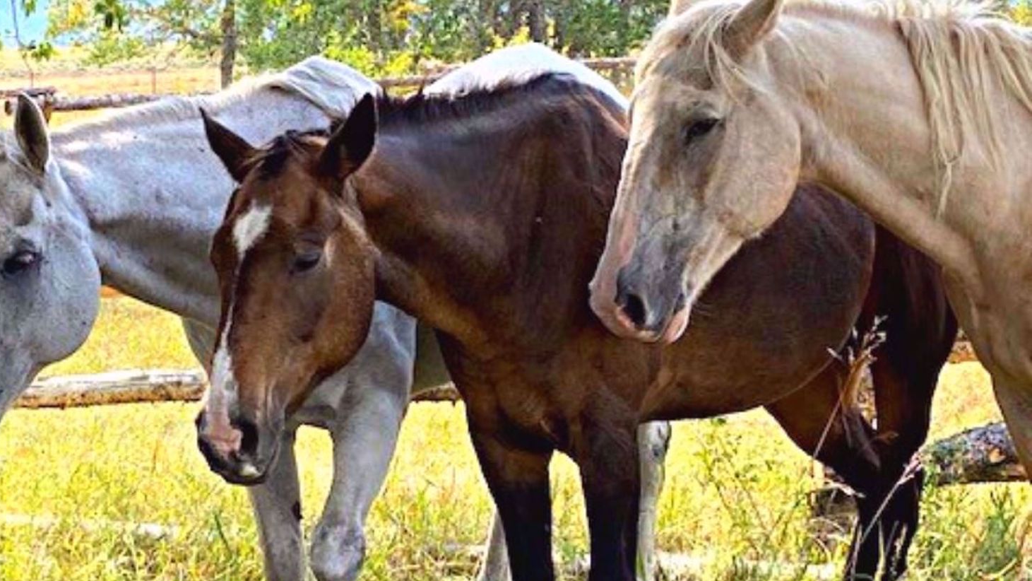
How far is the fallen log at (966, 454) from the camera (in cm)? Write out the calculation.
Edge pixels: (919, 458), (1015, 452)
Actual size ≈ 29.8 cm
Apparent size = √((1015 − 919)² + (458 − 452)²) = 96 px
Focal length ≈ 1770 px
Depth = focal length × actual size / apparent size = 1770 × 29.8 / 96 = 549.4 cm
